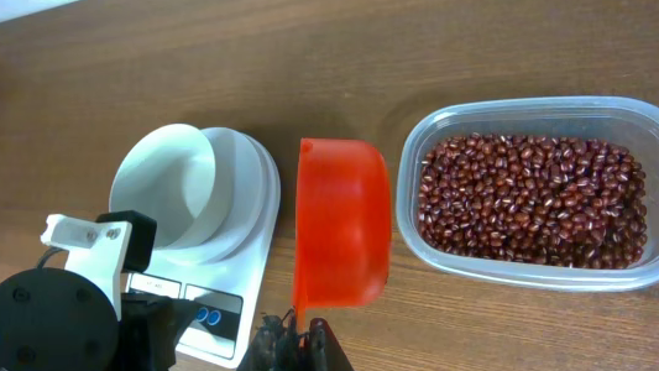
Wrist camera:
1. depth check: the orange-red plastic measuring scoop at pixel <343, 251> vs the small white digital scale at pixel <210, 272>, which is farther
The small white digital scale
